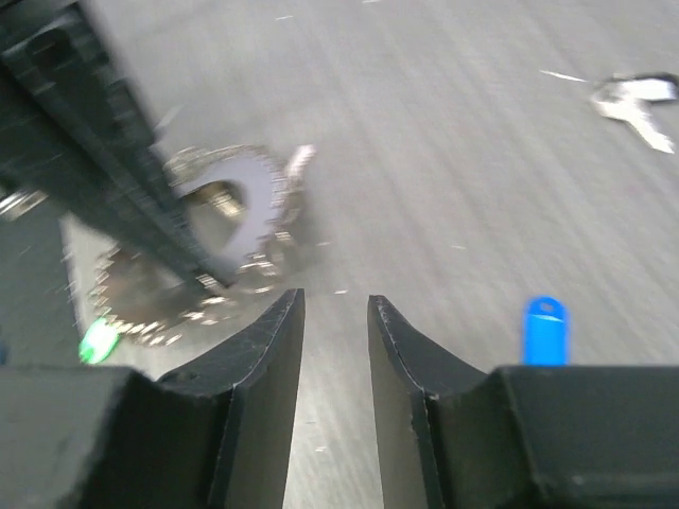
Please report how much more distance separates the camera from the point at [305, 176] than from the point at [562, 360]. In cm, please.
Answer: about 6.2 centimetres
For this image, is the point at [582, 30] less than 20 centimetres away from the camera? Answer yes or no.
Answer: no
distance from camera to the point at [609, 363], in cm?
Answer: about 22.6 centimetres
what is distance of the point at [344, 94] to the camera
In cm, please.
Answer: about 30.6 centimetres
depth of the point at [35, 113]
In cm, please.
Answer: about 13.2 centimetres
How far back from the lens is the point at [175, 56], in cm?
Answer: about 34.3 centimetres
